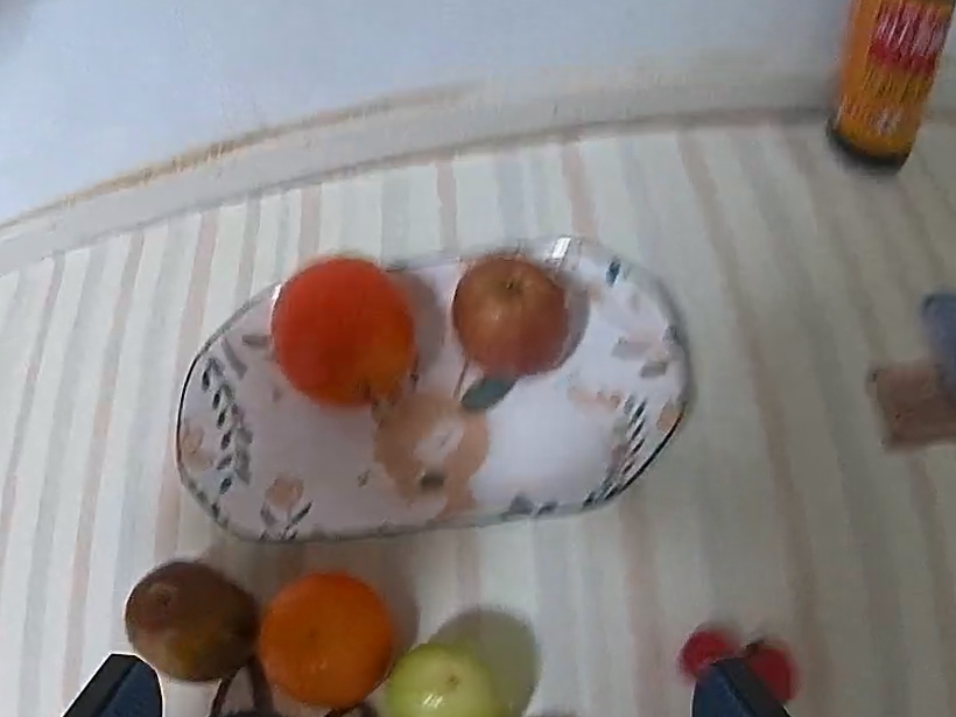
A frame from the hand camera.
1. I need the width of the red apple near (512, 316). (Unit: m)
0.058 metres
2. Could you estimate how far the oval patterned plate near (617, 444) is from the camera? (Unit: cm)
35.1 centimetres
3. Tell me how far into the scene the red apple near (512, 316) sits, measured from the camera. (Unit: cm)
33.2 centimetres
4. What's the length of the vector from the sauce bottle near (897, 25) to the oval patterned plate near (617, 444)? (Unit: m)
0.296 metres
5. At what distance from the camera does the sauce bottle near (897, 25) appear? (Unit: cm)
28.1 centimetres
